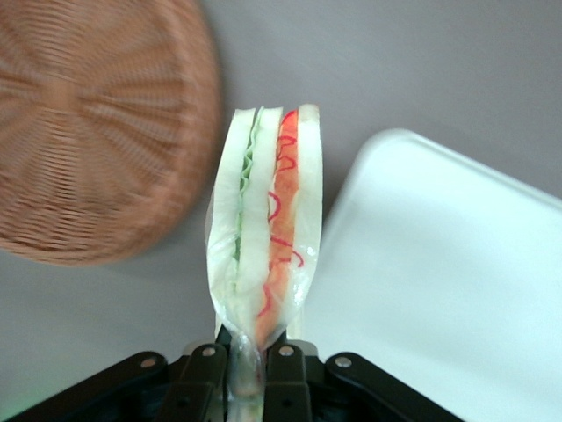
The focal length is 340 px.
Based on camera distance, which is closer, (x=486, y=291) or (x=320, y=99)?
(x=320, y=99)

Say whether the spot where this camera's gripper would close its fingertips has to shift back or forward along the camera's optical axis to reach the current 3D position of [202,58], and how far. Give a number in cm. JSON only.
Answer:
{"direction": "forward", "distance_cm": 7.7}

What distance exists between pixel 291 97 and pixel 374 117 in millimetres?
74

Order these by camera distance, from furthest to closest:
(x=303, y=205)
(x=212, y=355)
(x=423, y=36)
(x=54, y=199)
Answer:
(x=54, y=199), (x=423, y=36), (x=303, y=205), (x=212, y=355)

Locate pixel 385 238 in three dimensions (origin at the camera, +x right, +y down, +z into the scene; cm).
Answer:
(9.7, 2.2, 32.3)

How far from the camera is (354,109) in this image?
293 mm

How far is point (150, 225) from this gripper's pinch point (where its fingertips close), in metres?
0.161

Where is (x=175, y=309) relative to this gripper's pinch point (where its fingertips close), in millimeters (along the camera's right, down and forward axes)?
(-105, 49, 205)

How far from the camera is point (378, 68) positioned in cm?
28.1

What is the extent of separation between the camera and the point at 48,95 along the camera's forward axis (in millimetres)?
301

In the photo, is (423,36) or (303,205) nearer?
(303,205)

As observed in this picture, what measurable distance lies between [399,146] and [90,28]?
0.913 ft

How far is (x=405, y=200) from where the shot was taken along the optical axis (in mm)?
311

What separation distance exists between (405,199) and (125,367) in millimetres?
267

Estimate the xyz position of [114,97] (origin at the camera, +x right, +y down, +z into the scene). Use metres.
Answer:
(-0.147, -0.103, 0.295)

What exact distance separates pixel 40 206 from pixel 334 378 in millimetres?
343

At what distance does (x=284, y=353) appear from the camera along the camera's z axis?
0.115 m

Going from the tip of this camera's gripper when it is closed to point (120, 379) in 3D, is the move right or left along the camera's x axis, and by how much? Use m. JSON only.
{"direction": "left", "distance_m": 0.036}

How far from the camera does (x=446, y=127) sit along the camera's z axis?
0.951 ft

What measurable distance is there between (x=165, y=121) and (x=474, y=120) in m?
0.265

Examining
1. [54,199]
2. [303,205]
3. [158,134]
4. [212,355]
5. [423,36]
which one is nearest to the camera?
[212,355]

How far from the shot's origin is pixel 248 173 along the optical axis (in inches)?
5.65

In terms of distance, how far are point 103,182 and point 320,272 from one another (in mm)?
226

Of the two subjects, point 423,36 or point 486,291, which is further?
point 486,291

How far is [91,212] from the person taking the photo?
32.8cm

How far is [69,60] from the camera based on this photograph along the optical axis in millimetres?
290

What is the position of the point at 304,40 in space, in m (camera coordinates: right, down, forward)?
(0.017, -0.145, 0.280)
